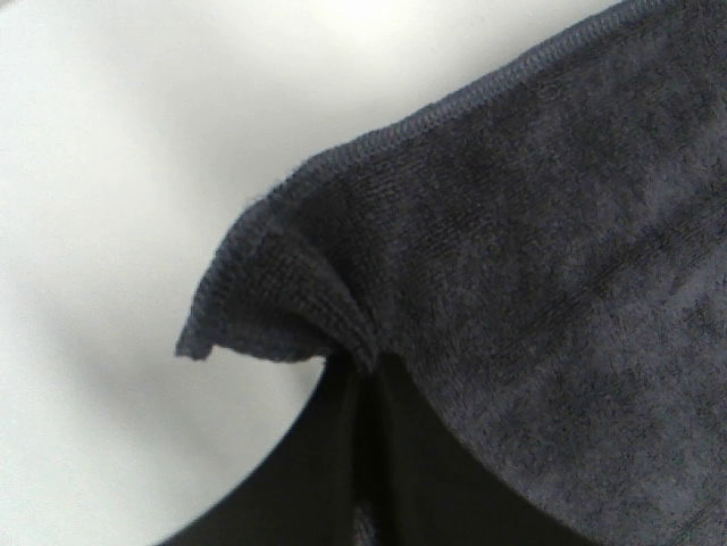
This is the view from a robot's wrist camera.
Depth of point (507,253) from the viewer (millimeters)? Digits only.
182

Estimate the distance from the camera to point (565,378). Answer in millimeters. Digits only.
190

Quick one: depth of point (272,59) (millimeters)? Digits only.
200

Give the depth of point (665,68) relative to the camera. Answer in millimeters. Digits only.
195

Camera distance of point (508,416) (millimeters)? Digits only.
182

does point (666,106) exceed 100 millimetres in distance from the camera
Yes.

From where this photo was taken, how far away is point (24,157) (millimeters)? Digits only.
188

